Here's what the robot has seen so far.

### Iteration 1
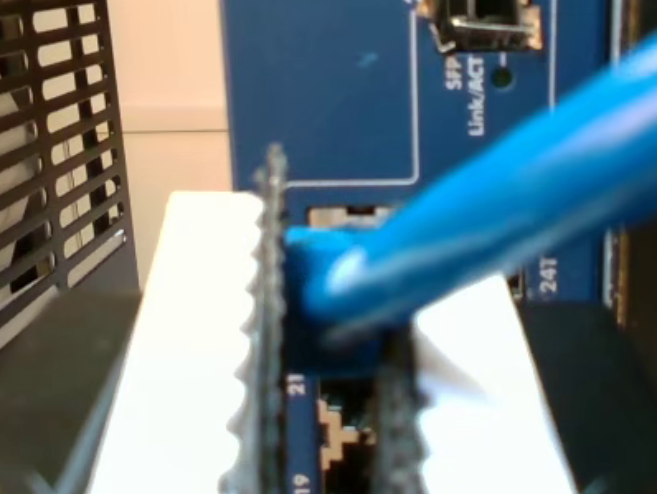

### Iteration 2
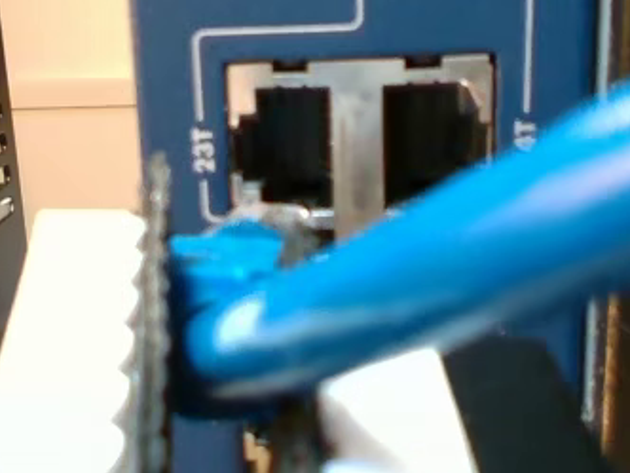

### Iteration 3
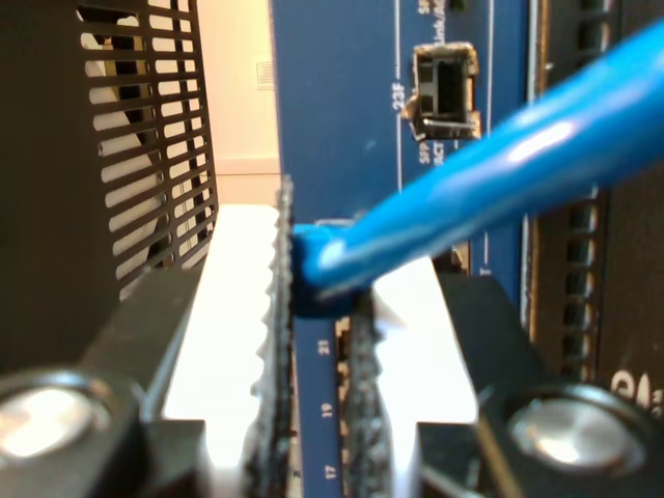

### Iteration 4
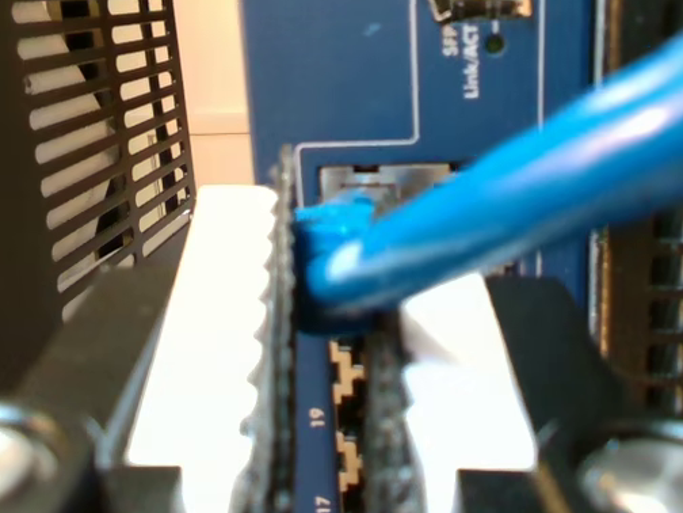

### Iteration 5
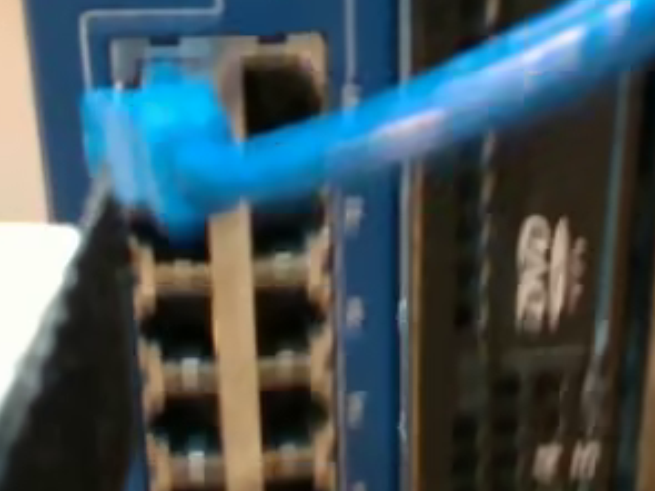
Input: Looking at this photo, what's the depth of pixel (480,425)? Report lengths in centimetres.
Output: 18.6 cm.
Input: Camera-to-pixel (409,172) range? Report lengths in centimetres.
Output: 17.3 cm.
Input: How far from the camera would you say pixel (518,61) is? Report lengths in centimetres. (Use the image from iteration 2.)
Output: 11.2 cm.
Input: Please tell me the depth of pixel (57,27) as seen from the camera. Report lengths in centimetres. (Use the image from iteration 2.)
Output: 237.5 cm.
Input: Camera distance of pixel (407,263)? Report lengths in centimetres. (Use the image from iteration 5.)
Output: 17.8 cm.
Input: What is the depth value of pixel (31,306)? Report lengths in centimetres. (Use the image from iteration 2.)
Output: 9.3 cm.
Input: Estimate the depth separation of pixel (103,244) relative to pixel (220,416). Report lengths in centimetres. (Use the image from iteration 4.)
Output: 33.7 cm.
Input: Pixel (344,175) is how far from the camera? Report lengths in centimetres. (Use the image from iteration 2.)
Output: 11.7 cm.
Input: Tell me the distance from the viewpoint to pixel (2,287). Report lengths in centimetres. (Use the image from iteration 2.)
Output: 50.6 cm.
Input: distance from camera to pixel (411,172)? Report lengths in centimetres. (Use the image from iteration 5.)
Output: 17.3 cm.
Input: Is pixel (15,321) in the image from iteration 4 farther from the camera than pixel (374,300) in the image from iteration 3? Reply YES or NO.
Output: YES.
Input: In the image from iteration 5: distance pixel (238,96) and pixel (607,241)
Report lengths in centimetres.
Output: 5.1 cm.
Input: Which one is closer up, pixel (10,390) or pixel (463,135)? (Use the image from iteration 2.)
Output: Pixel (10,390).
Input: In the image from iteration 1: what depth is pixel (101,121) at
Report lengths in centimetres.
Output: 50.9 cm.
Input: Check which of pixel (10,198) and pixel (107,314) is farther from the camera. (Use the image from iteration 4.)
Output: Pixel (10,198).
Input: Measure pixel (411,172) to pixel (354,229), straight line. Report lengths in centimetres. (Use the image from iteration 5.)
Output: 1.3 cm.
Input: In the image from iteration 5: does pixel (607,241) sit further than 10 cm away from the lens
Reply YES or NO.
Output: YES.
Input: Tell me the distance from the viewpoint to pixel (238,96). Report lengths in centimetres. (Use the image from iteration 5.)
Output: 17.3 cm.
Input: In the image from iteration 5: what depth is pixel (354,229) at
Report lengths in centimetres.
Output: 18.0 cm.
